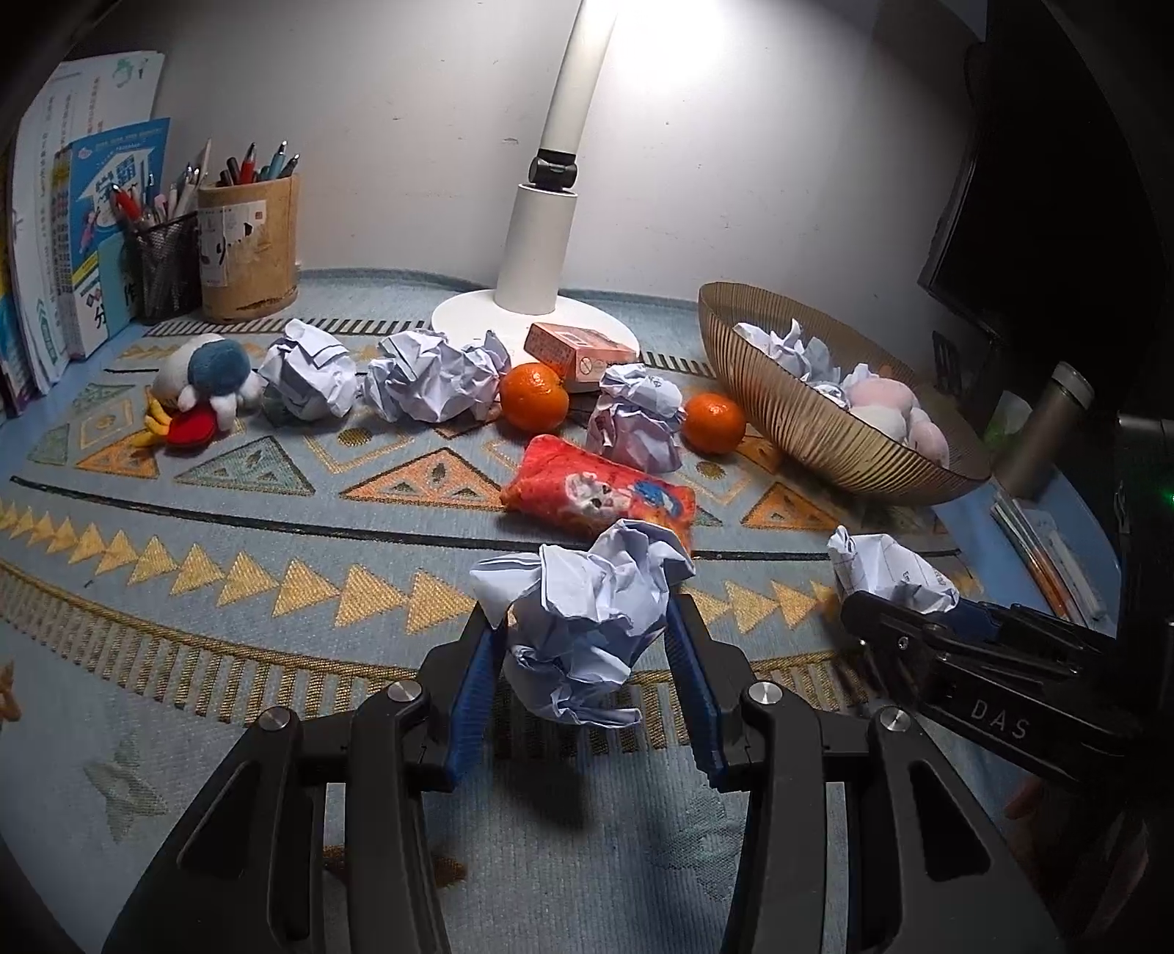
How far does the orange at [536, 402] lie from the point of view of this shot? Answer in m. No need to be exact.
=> Estimated at 0.23m.
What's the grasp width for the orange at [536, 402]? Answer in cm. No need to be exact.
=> Somewhere near 4cm.
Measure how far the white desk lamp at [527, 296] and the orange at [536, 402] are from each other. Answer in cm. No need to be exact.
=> 14cm or so.
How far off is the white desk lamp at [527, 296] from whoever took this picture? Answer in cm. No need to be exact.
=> Roughly 32cm.
